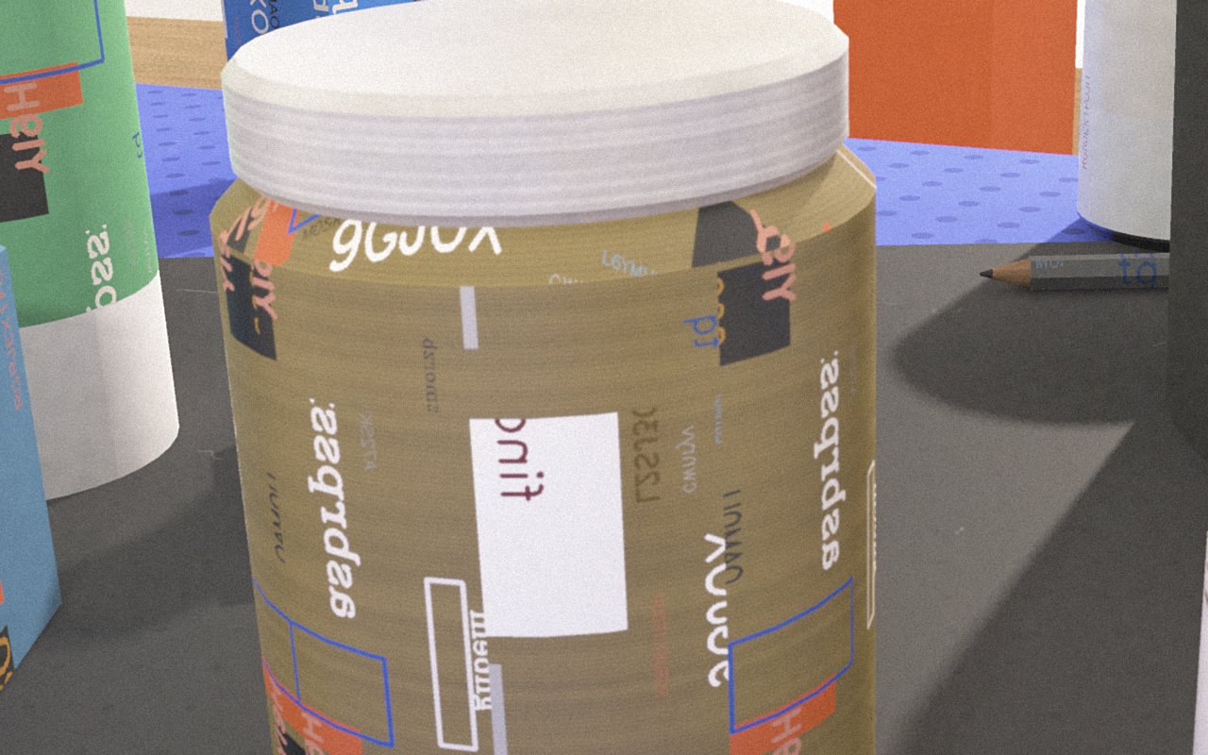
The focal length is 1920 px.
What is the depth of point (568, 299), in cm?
20.9
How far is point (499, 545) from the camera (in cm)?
22.0
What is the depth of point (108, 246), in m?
0.420
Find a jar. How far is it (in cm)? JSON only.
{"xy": [555, 378], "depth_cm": 21.2}
